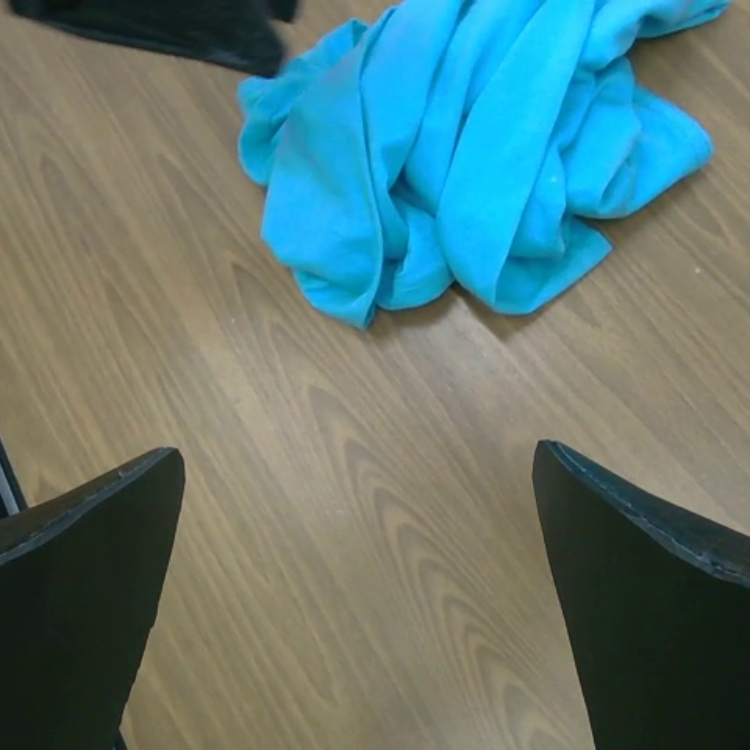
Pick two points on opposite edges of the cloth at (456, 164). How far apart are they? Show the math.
Actual size ≈ 23.8 cm
Opposite edges: (242, 164), (703, 164)
Apparent size = 703 - 242 = 461 px
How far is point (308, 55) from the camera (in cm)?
36.0
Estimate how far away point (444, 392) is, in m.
0.31
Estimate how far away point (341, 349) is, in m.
0.33
